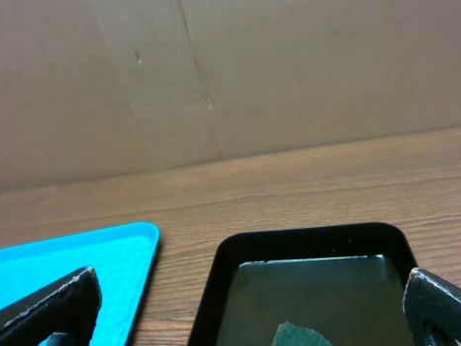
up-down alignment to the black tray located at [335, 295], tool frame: 16.3 centimetres down
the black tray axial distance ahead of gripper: 15.2 centimetres
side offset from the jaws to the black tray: 7.9 centimetres right
